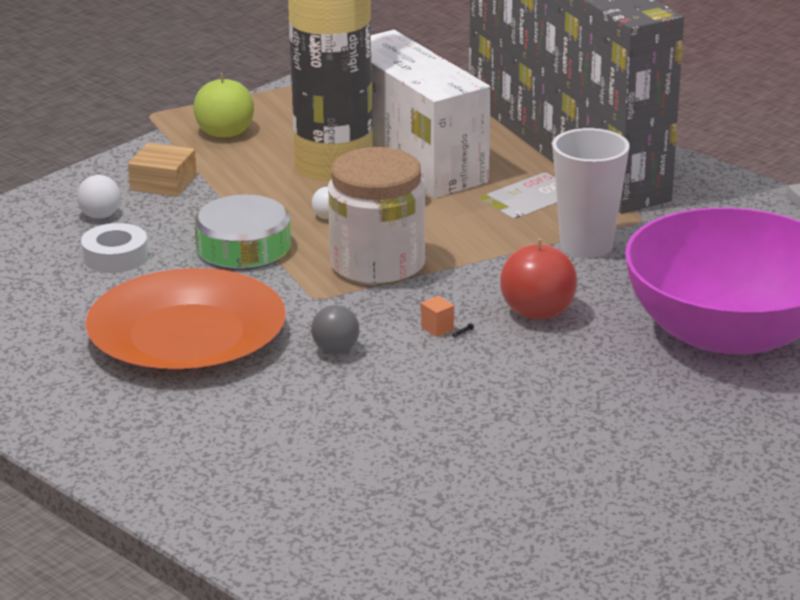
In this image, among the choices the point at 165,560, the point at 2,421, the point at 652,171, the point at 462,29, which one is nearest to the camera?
the point at 165,560

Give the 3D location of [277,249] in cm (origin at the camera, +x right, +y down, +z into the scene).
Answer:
(-10.8, -4.4, 177.6)

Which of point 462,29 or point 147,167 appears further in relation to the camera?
point 462,29

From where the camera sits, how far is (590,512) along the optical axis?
1455 mm

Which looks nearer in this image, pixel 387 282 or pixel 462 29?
pixel 387 282

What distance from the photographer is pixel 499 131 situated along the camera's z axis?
6.623 feet

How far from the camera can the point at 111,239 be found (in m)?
1.805

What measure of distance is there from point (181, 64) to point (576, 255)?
2858 mm

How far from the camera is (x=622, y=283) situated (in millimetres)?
1748

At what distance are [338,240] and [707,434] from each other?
0.380m

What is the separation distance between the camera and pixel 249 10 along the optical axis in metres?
4.812

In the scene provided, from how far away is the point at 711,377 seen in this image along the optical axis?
161.3 cm

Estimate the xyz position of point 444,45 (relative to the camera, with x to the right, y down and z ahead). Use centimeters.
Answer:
(10.2, -58.1, 461.4)

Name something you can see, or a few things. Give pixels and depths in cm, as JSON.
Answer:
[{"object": "plate", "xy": [185, 318], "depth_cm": 169.4}, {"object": "card", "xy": [523, 196], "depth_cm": 189.1}]

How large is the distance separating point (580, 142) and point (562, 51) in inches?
5.30

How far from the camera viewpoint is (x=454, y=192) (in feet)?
6.236

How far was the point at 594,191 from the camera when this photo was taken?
1748mm

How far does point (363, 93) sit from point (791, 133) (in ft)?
8.034
